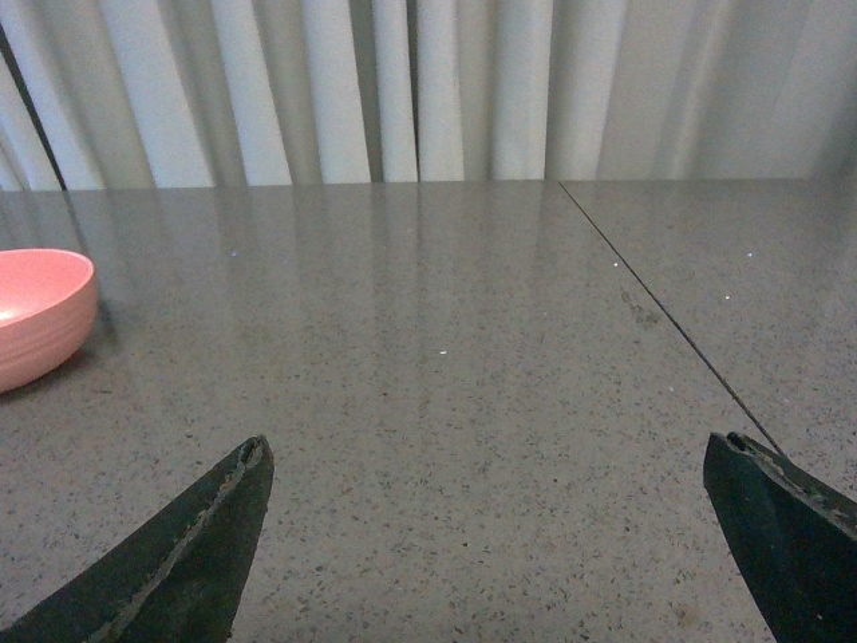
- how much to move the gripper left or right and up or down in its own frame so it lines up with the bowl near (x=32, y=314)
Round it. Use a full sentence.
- To center the bowl near (x=32, y=314) on the tool axis, the gripper moves 23 centimeters left and 7 centimeters down.
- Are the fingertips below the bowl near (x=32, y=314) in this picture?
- Yes.
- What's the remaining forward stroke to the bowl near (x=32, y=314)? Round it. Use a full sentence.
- Along where the gripper points, the separation between its tips and the bowl near (x=32, y=314) is 18 centimeters.
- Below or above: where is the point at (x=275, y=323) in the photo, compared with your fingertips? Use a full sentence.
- The point at (x=275, y=323) appears above the fingertips in the photo.
